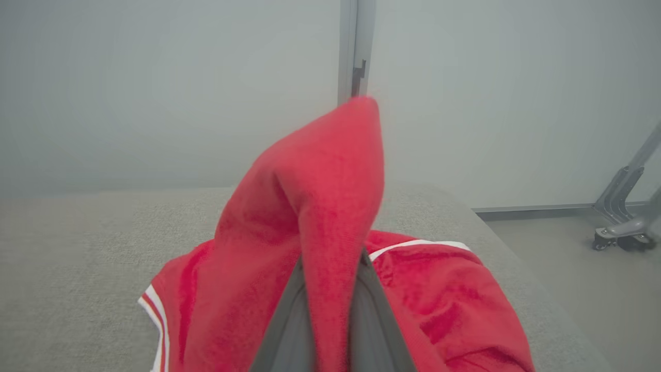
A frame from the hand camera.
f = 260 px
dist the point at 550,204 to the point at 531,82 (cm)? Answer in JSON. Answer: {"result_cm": 47.4}
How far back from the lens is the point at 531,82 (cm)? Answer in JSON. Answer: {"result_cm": 60.1}
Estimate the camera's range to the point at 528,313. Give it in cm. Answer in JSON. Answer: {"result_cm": 22.6}
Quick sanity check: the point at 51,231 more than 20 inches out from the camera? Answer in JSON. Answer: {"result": false}
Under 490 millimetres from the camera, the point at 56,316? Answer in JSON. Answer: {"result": true}
